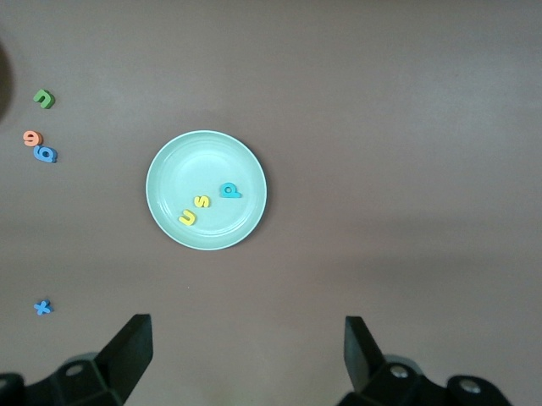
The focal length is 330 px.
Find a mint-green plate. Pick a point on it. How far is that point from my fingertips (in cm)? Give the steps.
Where the fingertips would meet: at (251, 323), depth ~ 16.4 cm
Mint-green plate: at (200, 161), depth ~ 54.8 cm
Ahead = object depth - fingertip depth = 54.8 - 16.4 = 38.4 cm
Right of the fingertips ~ -11.1 cm
Down from the fingertips ~ -13.2 cm
Distance = sqrt(ahead**2 + right**2 + down**2) = sqrt(38.4**2 + (-11.1)**2 + (-13.2)**2) = 42.1 cm
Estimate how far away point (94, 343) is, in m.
0.617
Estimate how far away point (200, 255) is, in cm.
58.5
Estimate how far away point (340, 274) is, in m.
0.589
